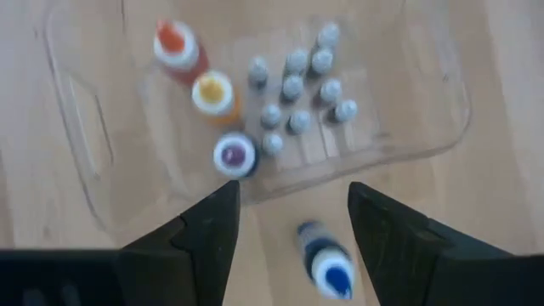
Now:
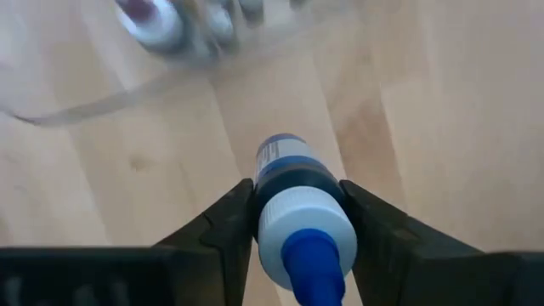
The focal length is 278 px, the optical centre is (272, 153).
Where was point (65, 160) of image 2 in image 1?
[102, 237]
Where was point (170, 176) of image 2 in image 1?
hidden
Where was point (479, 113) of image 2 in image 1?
[480, 228]
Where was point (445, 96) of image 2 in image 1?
[452, 211]
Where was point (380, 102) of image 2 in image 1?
hidden
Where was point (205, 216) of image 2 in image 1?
on the gripper
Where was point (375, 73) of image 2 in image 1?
[394, 186]
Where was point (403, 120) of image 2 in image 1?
hidden
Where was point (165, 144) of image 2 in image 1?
hidden
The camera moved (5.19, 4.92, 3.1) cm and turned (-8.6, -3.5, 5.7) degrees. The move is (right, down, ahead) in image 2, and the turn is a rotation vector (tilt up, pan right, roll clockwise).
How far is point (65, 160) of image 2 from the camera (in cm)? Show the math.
In image 1: (102, 237)
Lens distortion: small
Without the rotation = (102, 237) rotated by (8.6, 3.5, -5.7) degrees = (137, 206)
Disparity in x = 137 - 65 = 72 px
Pixels from centre = 137 - 272 = -135 px
Depth = (focal length * move right - pixels from centre * move ahead) / disparity = (278 * 5.19 - (-135) * 3.1) / 72 = (1442.82 - (-418.5)) / 72 = 1861.32 / 72 = 25.9 cm
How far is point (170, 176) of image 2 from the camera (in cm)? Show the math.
In image 1: hidden, so can't triangulate
Depth: about 25.7 cm
